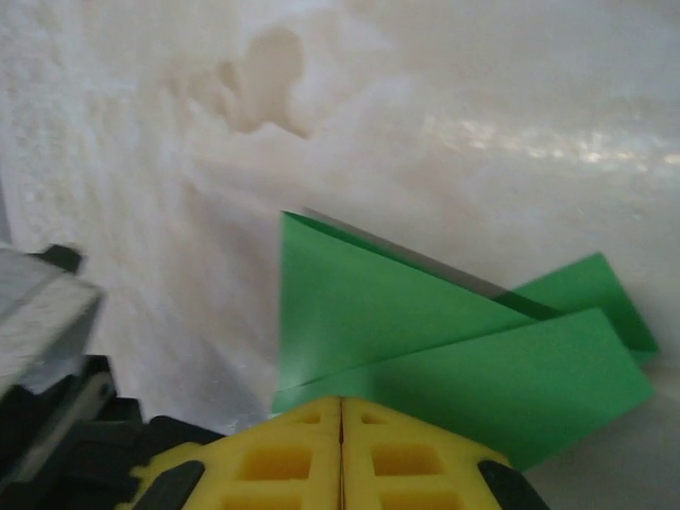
How far above or below the gripper's pointing line does the green paper @ (x=357, y=307) sit in the in-hand camera in cm?
up 2.0 cm
Determine the left-right offset of the green paper @ (x=357, y=307) from the fingertips. Answer in cm.
right 0.3 cm
What's the depth of the green paper @ (x=357, y=307) in this frame in cm?
9.7 cm
